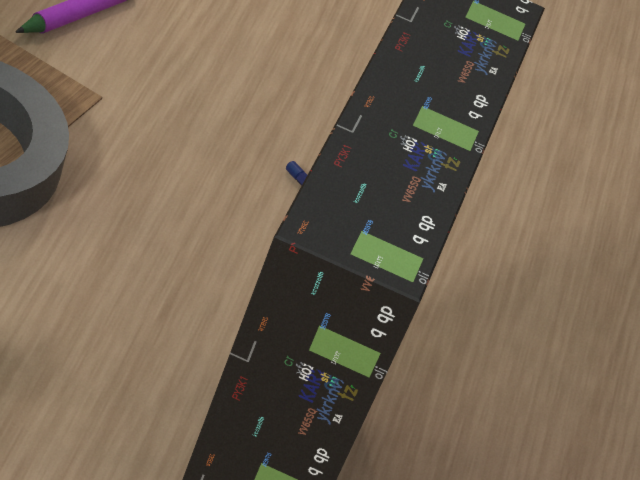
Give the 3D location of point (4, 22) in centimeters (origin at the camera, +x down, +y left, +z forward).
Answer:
(-13.0, 18.8, 108.6)

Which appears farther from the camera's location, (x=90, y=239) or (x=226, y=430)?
(x=90, y=239)

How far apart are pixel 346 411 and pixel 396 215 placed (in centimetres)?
7.5

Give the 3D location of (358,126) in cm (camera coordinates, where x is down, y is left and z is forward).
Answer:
(-4.2, -1.4, 67.5)

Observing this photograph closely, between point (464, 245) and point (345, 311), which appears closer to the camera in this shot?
point (345, 311)

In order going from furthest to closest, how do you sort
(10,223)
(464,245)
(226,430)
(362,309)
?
(464,245) > (10,223) > (226,430) > (362,309)

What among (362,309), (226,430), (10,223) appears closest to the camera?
(362,309)

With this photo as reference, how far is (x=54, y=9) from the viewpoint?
42.78 inches

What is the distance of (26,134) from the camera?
100.3cm

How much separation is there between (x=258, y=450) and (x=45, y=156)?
0.337m

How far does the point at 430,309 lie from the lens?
101.6 cm

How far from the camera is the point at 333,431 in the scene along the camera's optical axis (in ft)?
2.201

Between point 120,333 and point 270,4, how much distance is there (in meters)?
0.316

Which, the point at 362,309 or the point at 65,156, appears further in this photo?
the point at 65,156

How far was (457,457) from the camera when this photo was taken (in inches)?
37.18

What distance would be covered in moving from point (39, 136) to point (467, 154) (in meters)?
0.370

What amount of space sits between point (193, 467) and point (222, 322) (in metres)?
0.261

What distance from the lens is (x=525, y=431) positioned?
97.1cm

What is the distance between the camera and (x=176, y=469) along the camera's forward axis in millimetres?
887

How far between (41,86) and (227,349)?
190 millimetres

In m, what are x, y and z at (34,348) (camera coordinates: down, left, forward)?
(0.055, 0.144, 0.916)

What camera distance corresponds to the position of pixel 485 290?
40.95 inches

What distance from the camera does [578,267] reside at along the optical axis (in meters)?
1.077
